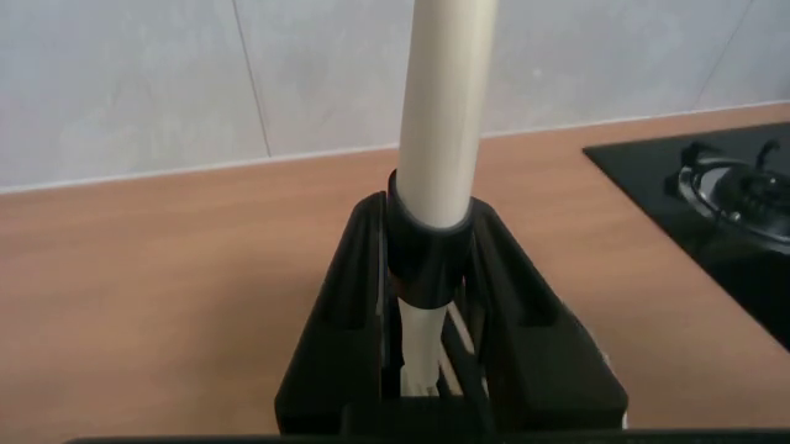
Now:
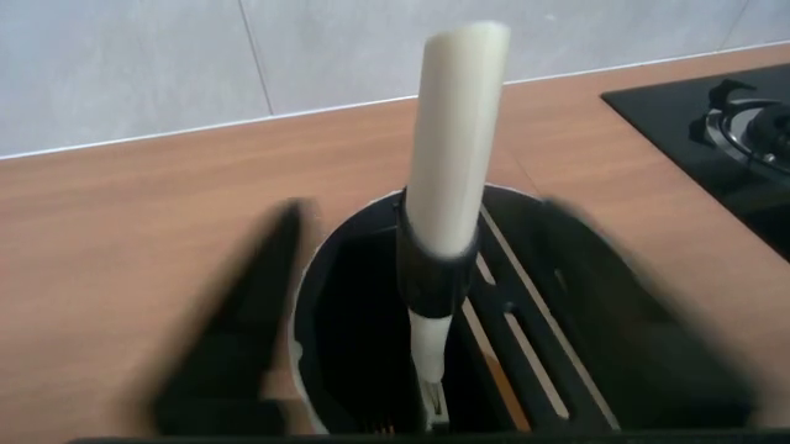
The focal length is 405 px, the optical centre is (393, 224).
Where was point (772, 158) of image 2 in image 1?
[737, 216]
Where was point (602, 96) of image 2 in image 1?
[584, 151]
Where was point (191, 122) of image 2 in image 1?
[191, 161]
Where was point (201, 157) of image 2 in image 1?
[199, 195]
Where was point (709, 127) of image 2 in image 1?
[681, 184]
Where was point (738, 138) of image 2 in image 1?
[707, 196]
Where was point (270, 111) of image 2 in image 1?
[269, 153]
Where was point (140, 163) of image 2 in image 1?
[138, 199]
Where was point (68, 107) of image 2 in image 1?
[72, 144]
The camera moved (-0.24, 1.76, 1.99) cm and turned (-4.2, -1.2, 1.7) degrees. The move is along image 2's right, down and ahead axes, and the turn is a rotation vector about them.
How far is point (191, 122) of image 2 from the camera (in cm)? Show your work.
In image 1: (191, 161)
Lens distortion: small
Corrected for the turn = (191, 161) rotated by (4.2, 1.2, -1.7) degrees = (197, 137)
Parallax in y = 137 − 122 = 15 px
Pixels from centre = 137 − 224 = -87 px
Depth = (focal length × move down − pixels from centre × move ahead) ÷ parallax = (405 × 1.76 − (-87) × 1.99) ÷ 15 = (712.8 − (-173.13)) ÷ 15 = 885.93 ÷ 15 = 59.1 cm
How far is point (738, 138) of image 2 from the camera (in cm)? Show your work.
In image 1: (707, 196)
Lens distortion: small
Corrected for the turn = (707, 196) rotated by (4.2, 1.2, -1.7) degrees = (722, 156)
Parallax in y = 156 − 138 = 18 px
Pixels from centre = 156 − 224 = -68 px
Depth = (focal length × move down − pixels from centre × move ahead) ÷ parallax = (405 × 1.76 − (-68) × 1.99) ÷ 18 = (712.8 − (-135.32)) ÷ 18 = 848.12 ÷ 18 = 47.1 cm
